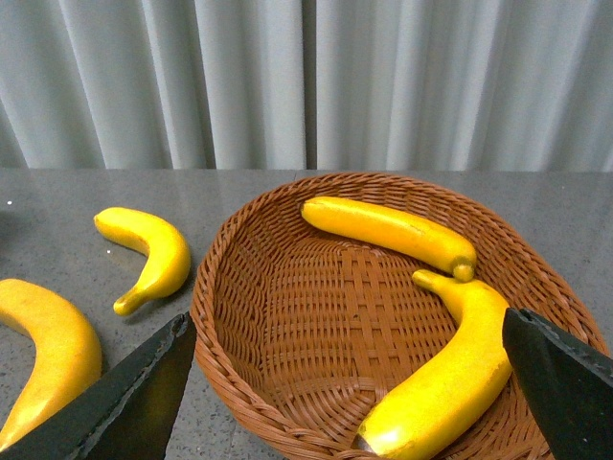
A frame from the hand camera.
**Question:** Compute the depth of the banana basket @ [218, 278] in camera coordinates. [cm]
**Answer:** 28.2

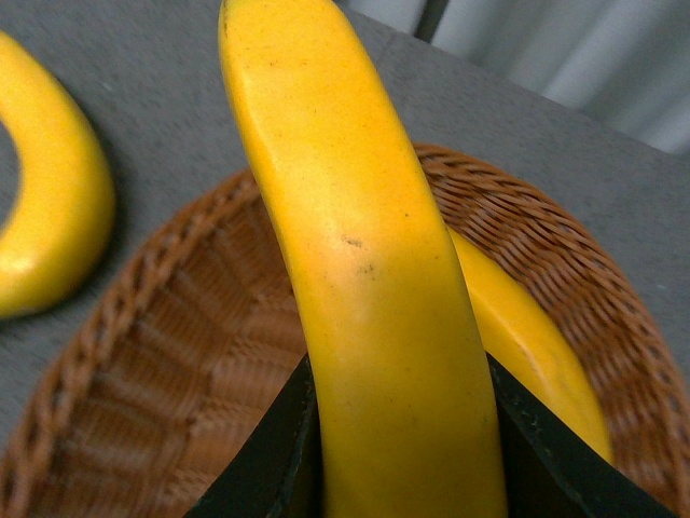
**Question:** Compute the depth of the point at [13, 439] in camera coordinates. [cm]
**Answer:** 13.7

